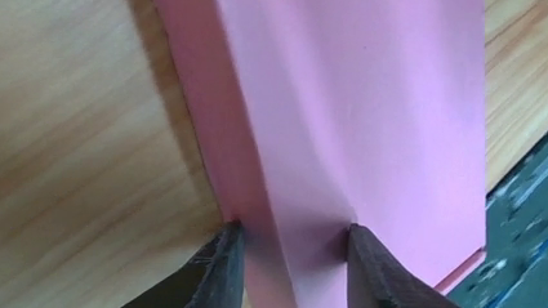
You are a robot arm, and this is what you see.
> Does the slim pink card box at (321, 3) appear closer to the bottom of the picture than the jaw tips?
No.
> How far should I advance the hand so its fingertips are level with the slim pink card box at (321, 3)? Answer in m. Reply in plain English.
Only counting the approach direction, the slim pink card box at (321, 3) is forward of the fingertip plane by 0.02 m.
